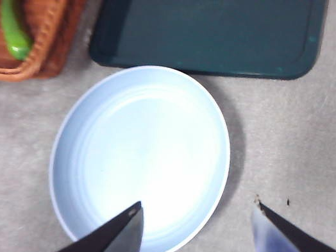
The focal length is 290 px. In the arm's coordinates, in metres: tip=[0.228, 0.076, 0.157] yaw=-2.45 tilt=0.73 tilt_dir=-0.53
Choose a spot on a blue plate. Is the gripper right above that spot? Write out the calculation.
Blue plate: at (142, 161)
Where the gripper would land: (241, 226)
Offset right in the image ≈ -0.104 m
Offset up in the image ≈ 0.069 m
Image right, in the arm's axes = (cos(yaw), sin(yaw)) = (cos(-2.45), sin(-2.45)) = (-0.770, -0.638)
Image up, in the arm's axes = (-sin(yaw), cos(yaw)) = (0.638, -0.770)
Move = offset right × image right + offset up × image up = -0.104 × (-0.770, -0.638) + 0.069 × (0.638, -0.770) = (0.124, 0.013) m
Goal = tip + move = (0.228, 0.076) + (0.124, 0.013) = (0.352, 0.089) m
Distance to move = √(0.124² + 0.013²) = 0.125 m
Lined up (within 0.02 m)? 0.125 ≥ 0.02, so no
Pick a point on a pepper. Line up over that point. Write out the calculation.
Pepper: at (13, 32)
Where the gripper would land: (241, 226)
Offset right in the image ≈ -0.269 m
Offset up in the image ≈ 0.232 m
Image right, in the arm's axes = (cos(yaw), sin(yaw)) = (cos(-2.45), sin(-2.45)) = (-0.770, -0.638)
Image up, in the arm's axes = (-sin(yaw), cos(yaw)) = (0.638, -0.770)
Move = offset right × image right + offset up × image up = -0.269 × (-0.770, -0.638) + 0.232 × (0.638, -0.770) = (0.355, -0.007) m
Goal = tip + move = (0.228, 0.076) + (0.355, -0.007) = (0.583, 0.069) m
Distance to move = √(0.355² + (-0.007)²) = 0.355 m
Lined up before the move (within 0.02 m)? 0.355 ≥ 0.02, so no
